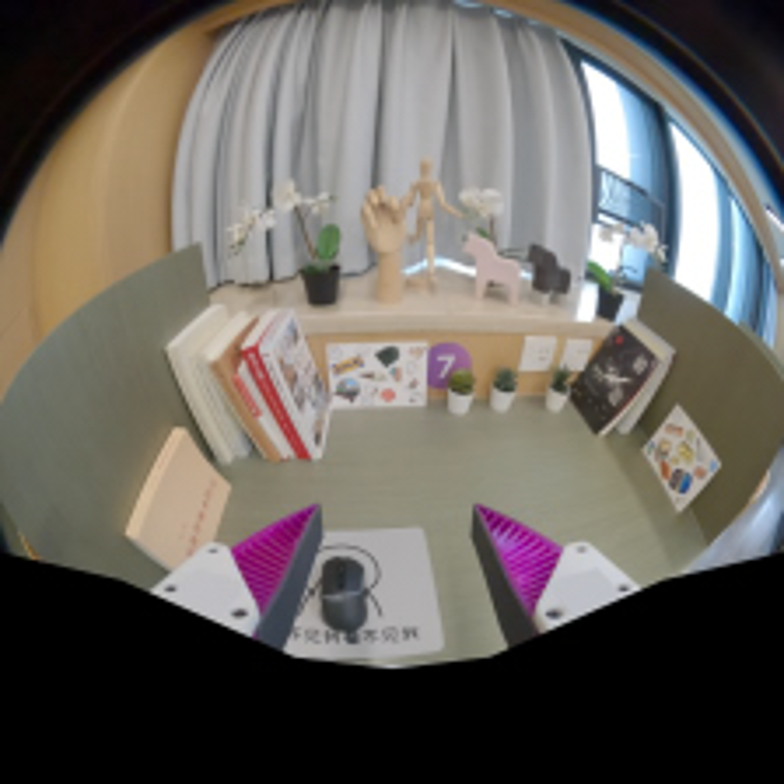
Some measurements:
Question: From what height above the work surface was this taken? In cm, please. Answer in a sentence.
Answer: The camera is 42.7 centimeters above the work surface.

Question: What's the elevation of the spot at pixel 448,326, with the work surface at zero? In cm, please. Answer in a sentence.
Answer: The spot at pixel 448,326 is 18.1 centimeters above the work surface.

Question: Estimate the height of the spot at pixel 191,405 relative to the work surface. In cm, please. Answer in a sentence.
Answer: Measured up from the work surface, the spot at pixel 191,405 is at 14.5 centimeters.

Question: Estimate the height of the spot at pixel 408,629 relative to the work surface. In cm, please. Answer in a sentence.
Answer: Measured up from the work surface, the spot at pixel 408,629 is at 0.0 centimeters.

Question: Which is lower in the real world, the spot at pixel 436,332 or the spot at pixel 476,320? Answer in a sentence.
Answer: Of the spot at pixel 436,332 and the spot at pixel 476,320, the spot at pixel 436,332 is lower.

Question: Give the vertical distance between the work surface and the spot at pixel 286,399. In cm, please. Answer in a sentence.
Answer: Measured up from the work surface, the spot at pixel 286,399 is at 14.2 centimeters.

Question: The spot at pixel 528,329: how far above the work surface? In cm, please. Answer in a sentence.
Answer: Measured up from the work surface, the spot at pixel 528,329 is at 17.9 centimeters.

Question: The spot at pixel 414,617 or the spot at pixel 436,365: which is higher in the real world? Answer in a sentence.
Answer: The one that's higher is the spot at pixel 436,365.

